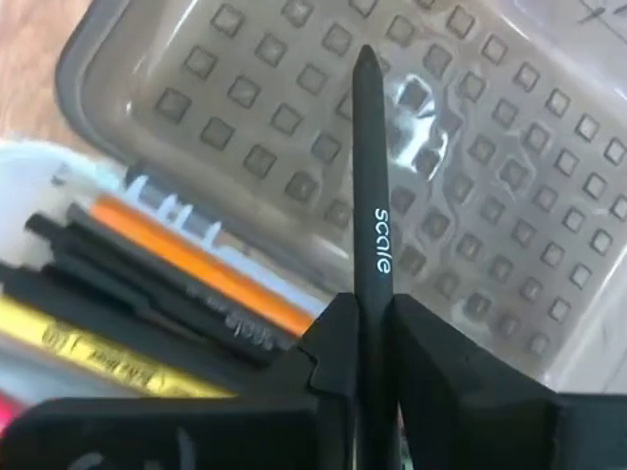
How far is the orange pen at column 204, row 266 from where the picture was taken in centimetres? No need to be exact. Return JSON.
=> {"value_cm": 14}
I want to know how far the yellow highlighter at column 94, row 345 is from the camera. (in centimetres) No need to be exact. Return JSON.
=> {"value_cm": 13}
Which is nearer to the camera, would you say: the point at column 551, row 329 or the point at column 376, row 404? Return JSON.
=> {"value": "point at column 376, row 404"}
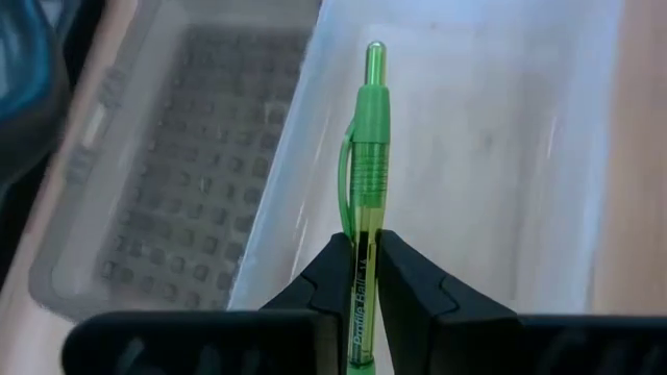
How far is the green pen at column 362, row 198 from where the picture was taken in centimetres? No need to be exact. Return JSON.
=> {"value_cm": 10}
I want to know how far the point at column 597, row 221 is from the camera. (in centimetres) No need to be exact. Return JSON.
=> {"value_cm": 15}
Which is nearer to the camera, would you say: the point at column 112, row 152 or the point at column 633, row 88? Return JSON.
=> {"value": "point at column 633, row 88"}
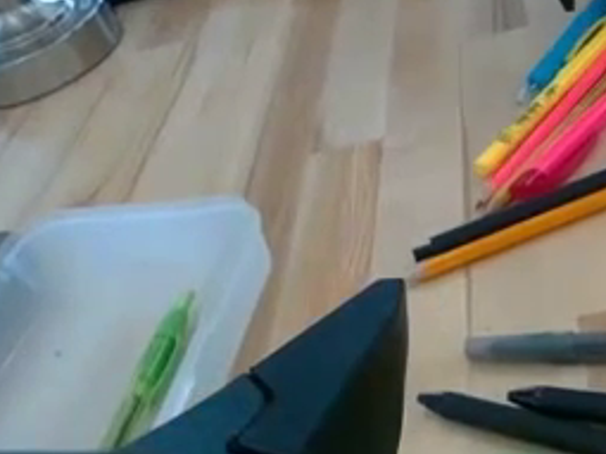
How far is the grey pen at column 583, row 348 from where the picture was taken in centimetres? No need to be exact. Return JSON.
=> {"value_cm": 27}
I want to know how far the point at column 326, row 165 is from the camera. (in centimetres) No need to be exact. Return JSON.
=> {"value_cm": 43}
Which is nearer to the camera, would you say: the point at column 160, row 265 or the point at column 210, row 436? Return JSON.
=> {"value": "point at column 210, row 436"}
